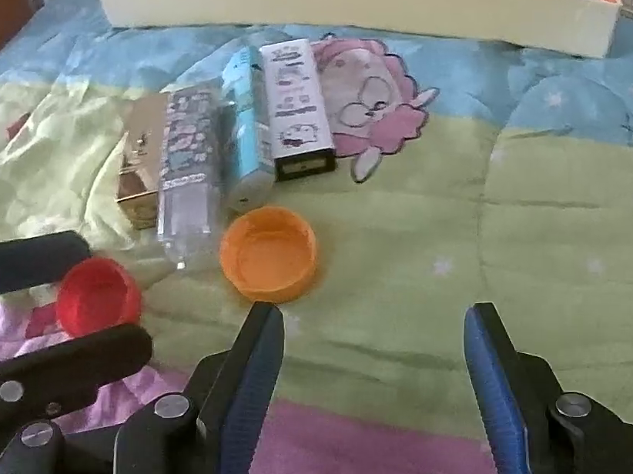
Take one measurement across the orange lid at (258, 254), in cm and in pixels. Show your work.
Real span ≈ 3.2 cm
Edge pixels: (219, 254), (316, 254)
Span in the image = 316 - 219 = 97 px
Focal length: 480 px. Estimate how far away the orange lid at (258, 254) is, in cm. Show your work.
Depth = focal length × real span / span in the image = 480 × 3.2 / 97 = 15.8 cm
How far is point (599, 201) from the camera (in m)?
0.165
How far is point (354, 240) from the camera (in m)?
0.159
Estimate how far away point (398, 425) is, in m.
0.120
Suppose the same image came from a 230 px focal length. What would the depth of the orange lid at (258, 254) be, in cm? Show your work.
Depth = focal length × real span / span in the image = 230 × 3.2 / 97 = 7.6 cm
